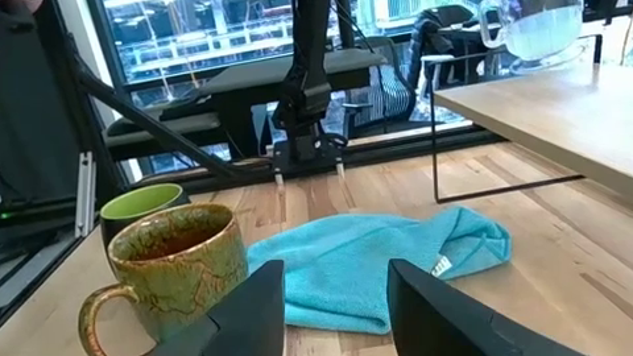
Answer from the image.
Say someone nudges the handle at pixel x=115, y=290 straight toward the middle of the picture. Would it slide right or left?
Right.
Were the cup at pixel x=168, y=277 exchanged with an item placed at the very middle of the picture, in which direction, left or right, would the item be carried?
Left.
